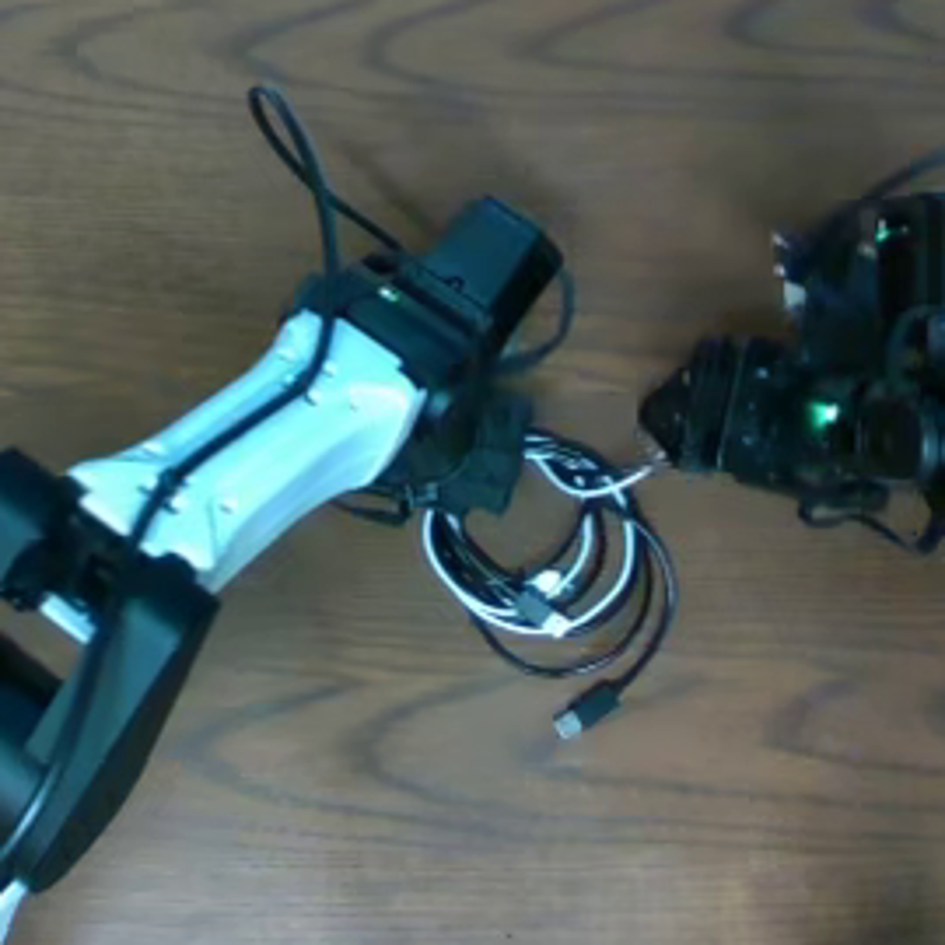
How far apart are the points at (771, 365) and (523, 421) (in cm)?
13.3
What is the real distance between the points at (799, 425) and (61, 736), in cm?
39.6
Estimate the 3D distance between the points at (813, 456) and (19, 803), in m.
0.409
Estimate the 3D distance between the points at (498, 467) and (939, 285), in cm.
24.7
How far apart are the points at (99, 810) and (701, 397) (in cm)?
38.4
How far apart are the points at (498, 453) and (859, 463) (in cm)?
18.9
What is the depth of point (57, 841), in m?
0.512
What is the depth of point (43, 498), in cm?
51.7
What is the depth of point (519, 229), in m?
0.724
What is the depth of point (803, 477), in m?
0.747
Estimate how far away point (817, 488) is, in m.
0.760
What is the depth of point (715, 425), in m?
0.762
